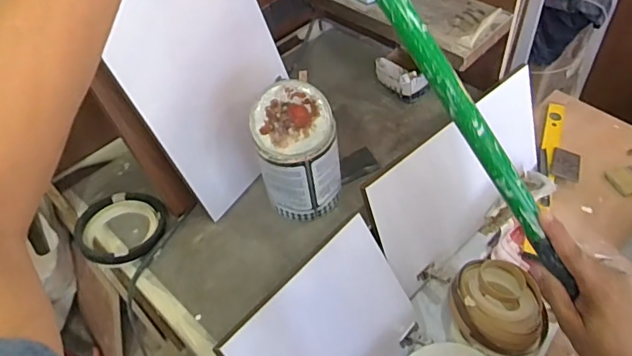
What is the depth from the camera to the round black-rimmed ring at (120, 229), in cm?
101.2
